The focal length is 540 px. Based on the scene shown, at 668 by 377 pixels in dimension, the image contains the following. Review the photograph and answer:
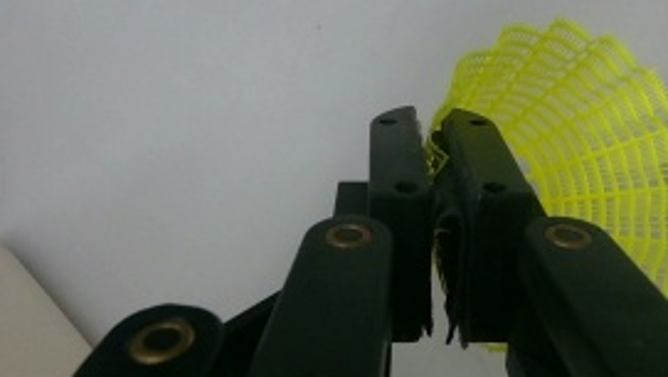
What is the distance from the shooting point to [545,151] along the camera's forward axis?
13.4cm

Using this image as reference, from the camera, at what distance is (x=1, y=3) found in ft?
0.879

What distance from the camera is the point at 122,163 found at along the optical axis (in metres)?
0.224

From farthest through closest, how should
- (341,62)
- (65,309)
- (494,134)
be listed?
(65,309) > (341,62) > (494,134)

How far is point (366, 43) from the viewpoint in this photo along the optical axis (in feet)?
0.600

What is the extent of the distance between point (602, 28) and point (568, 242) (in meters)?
0.105

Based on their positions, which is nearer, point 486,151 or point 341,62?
point 486,151

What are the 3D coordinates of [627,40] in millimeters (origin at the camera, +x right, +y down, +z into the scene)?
(86, -43, 147)

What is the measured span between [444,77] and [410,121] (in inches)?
2.51

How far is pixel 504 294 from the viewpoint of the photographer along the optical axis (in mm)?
84

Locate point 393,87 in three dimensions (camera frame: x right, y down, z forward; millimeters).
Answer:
(20, -34, 177)

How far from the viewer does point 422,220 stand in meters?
0.084

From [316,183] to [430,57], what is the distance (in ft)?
0.186

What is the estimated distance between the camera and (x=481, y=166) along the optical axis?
0.090 m

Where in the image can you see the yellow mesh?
[595,154]

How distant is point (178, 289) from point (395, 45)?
118 millimetres

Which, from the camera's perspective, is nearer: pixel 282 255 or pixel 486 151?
pixel 486 151

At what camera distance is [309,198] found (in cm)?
18.6
